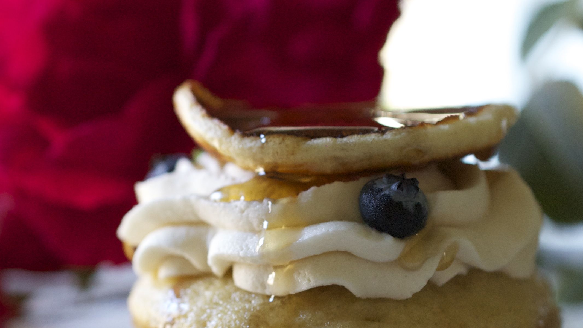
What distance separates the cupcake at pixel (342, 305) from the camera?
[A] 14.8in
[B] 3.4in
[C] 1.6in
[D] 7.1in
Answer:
D
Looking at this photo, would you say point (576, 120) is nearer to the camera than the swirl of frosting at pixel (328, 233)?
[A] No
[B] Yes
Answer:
A
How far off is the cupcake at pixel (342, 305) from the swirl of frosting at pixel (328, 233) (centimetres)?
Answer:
1.2cm
